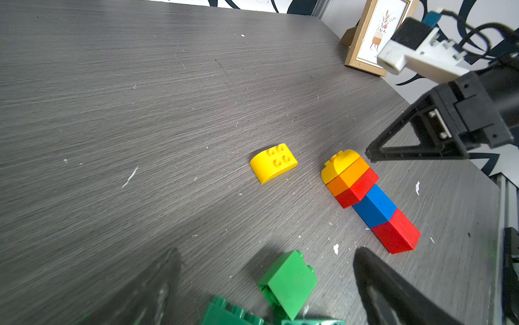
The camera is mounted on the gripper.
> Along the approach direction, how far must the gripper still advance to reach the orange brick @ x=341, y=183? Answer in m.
I'd say 0.138 meters.
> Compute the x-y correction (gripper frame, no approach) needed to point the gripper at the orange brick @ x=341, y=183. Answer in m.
In the gripper's frame, pointing the fingers straight at the orange brick @ x=341, y=183 calls for a shift of 0.103 meters to the right and 0.051 meters down.
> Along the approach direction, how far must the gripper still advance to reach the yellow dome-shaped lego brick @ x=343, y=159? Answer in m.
I'd say 0.163 meters.
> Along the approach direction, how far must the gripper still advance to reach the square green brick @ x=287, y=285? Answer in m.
I'd say 0.028 meters.
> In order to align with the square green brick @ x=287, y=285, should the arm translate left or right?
I'm going with right.
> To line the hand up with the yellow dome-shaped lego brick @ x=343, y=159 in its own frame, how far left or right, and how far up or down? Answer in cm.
It's 11.1 centimeters to the right and 3.1 centimeters down in the gripper's frame.
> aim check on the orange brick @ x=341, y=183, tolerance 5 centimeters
Nope
